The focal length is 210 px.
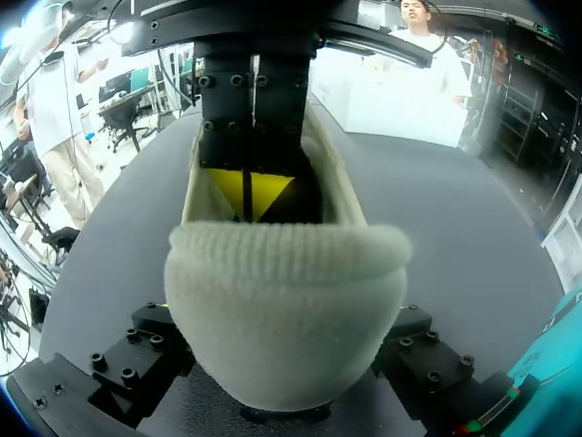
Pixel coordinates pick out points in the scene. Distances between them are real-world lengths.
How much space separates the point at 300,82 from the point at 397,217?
0.563ft

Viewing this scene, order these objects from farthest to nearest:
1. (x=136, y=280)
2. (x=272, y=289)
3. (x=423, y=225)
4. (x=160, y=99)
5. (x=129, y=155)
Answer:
(x=129, y=155), (x=160, y=99), (x=423, y=225), (x=136, y=280), (x=272, y=289)

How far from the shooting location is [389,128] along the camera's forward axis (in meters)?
0.34

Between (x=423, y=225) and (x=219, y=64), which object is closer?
(x=219, y=64)

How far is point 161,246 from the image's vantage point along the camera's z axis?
166 millimetres

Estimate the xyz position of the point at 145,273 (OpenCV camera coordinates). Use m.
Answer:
(-0.124, 0.048, 0.145)

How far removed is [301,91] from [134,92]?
2436mm

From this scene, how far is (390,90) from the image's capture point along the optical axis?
0.920 ft

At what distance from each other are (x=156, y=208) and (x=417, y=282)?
10.58 inches

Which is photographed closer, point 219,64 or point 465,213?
point 219,64

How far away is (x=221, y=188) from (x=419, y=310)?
0.11m

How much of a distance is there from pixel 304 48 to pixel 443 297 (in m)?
0.19

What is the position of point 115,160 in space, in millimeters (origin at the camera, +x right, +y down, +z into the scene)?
(-2304, -775, 1980)

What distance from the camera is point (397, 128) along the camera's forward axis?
0.34 m

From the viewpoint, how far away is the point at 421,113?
307 millimetres

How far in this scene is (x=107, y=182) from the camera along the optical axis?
1.62m

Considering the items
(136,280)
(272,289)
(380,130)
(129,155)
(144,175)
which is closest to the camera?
(272,289)

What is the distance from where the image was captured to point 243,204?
0.352 feet

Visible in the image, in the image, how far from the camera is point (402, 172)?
0.26 meters

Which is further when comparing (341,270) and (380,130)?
(380,130)

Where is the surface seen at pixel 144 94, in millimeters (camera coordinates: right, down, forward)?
(-1559, -1338, 1553)

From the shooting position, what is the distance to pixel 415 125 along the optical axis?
328 mm
